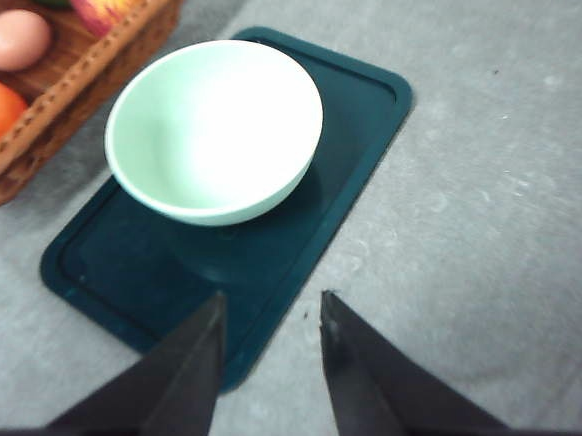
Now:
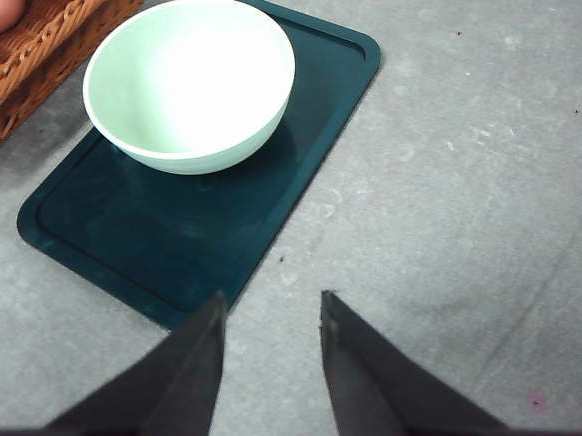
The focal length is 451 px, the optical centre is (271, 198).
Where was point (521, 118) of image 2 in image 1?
[562, 167]
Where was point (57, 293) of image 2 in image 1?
[77, 344]
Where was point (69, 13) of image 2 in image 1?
[94, 56]
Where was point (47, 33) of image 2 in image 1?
[72, 76]
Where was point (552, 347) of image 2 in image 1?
out of view
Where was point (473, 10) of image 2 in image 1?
[511, 47]
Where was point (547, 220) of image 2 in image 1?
out of view
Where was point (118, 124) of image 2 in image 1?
[141, 172]
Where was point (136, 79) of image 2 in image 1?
[160, 123]
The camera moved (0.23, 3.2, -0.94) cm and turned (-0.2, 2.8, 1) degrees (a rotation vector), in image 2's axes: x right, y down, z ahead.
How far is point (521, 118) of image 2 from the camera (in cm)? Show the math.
Same point in image 1: (562, 167)
Lens distortion: small
Corrected for the turn = (562, 167) rotated by (0.2, -2.8, -1) degrees = (531, 162)
Shift in y = 162 − 118 = 44 px
Pixels from centre = 162 − 198 = -36 px
Depth = (focal length × move down − pixels from centre × move ahead) / shift = (451 × 3.2 − (-36) × (-0.94)) / 44 = (1443.2 − 33.84) / 44 = 1409.36 / 44 = 32.0 cm
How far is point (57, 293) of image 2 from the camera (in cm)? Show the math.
Same point in image 1: (77, 344)
Lens distortion: small
Corrected for the turn = (77, 344) rotated by (0.2, -2.8, -1) degrees = (53, 349)
Shift in y = 349 − 293 = 56 px
Pixels from centre = 349 − 198 = 151 px
Depth = (focal length × move down − pixels from centre × move ahead) / shift = (451 × 3.2 − 151 × (-0.94)) / 56 = (1443.2 − (-141.94)) / 56 = 1585.14 / 56 = 28.3 cm
